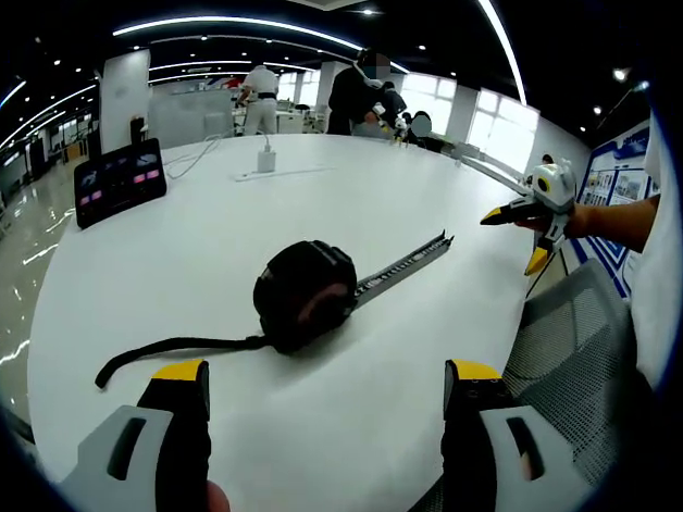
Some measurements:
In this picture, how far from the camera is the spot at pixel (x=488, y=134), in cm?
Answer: 391.3 centimetres
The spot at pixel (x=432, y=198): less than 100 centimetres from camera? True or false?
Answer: True
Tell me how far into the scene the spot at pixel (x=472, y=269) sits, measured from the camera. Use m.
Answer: 0.345 metres
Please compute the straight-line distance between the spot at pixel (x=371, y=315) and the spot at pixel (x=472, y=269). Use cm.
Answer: 22.5 centimetres
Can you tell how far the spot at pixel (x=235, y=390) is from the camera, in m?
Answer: 0.143 metres
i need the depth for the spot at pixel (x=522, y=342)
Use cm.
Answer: 25.2 centimetres
